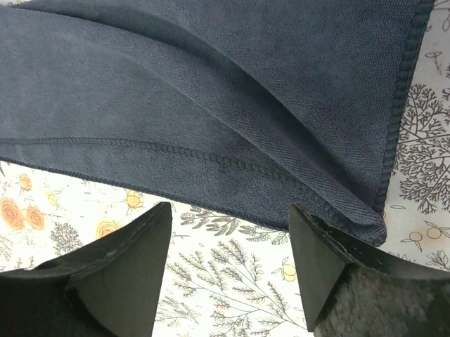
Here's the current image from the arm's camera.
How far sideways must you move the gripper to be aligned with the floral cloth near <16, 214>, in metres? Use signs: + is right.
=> -0.235
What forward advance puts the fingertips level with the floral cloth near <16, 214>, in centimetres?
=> 9.2
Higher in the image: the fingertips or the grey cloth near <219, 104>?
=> the grey cloth near <219, 104>
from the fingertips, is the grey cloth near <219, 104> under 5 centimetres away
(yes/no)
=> no
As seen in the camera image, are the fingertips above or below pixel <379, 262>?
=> above
